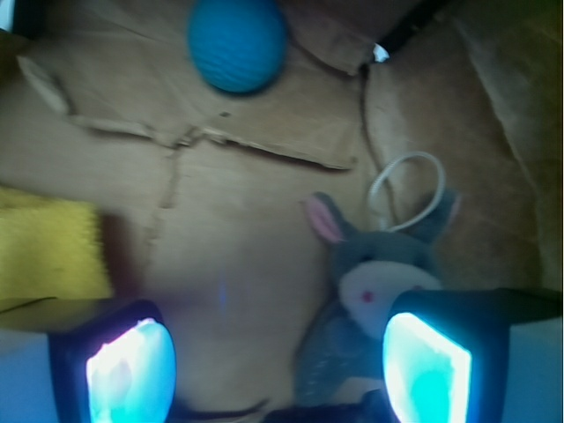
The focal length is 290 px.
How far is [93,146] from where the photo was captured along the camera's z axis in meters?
0.113

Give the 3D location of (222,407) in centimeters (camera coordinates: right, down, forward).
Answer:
(-1.7, 7.2, 10.5)

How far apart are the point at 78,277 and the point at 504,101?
5.42 inches

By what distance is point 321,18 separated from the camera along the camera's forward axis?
12.5 centimetres

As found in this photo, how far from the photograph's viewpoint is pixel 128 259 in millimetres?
108

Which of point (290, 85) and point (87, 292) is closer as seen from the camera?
point (87, 292)

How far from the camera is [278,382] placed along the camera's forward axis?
0.364ft

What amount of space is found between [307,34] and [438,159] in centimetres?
8.2

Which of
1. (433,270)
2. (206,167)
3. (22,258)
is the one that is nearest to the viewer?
(22,258)

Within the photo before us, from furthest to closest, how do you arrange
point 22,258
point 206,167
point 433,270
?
point 206,167, point 433,270, point 22,258

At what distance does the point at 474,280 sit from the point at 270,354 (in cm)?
8.2

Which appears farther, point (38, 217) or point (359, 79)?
point (359, 79)

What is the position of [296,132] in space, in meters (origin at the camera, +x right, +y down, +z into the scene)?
(0.012, -0.036, 0.126)

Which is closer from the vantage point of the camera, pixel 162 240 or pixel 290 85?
pixel 162 240

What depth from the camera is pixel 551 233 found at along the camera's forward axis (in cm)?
8.1

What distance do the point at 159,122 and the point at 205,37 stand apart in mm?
38

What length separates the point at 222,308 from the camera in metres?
0.112

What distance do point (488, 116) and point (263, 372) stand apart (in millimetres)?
123

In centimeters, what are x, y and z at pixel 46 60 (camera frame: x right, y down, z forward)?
(-9.3, -6.5, 11.1)

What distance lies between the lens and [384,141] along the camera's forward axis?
135 millimetres

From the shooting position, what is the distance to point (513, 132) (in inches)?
3.40

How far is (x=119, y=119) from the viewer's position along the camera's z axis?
0.114 m
